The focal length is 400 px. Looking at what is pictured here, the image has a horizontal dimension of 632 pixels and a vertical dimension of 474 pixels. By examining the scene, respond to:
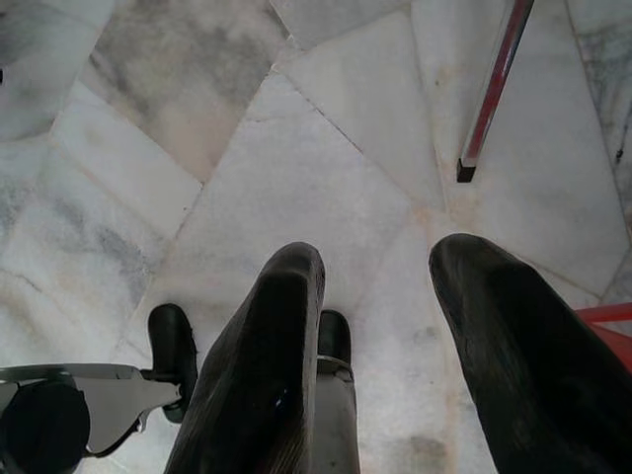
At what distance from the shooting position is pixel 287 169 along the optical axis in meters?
0.669

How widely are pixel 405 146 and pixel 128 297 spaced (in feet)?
1.744

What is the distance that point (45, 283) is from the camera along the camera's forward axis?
2.328 ft

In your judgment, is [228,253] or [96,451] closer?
[96,451]

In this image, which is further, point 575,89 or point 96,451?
point 575,89

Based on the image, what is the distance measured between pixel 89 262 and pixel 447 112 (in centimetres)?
65.9

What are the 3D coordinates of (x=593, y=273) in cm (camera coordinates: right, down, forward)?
(42.5, 6.1, 61.5)

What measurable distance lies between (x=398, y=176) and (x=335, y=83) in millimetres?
188

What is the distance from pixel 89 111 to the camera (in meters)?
0.715

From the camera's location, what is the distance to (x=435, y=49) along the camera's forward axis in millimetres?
652

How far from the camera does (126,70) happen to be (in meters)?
0.710

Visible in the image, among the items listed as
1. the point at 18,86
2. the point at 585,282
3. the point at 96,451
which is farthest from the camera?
the point at 18,86

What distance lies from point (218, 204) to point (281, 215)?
0.110 m

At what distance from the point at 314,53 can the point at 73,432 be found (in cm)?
61.1

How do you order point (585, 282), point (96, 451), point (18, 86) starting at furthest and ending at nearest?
point (18, 86)
point (585, 282)
point (96, 451)

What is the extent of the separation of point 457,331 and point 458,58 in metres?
0.669

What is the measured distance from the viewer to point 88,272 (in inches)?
27.56

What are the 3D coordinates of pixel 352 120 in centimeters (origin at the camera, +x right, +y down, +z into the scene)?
(5.7, -18.5, 66.1)

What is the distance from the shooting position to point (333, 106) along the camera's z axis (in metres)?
0.666

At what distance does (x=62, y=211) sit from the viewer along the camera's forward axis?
711mm

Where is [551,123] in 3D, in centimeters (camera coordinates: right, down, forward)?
(37.0, -17.3, 63.1)

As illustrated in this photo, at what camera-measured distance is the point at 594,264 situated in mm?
615

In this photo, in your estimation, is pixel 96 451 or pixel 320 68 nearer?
pixel 96 451
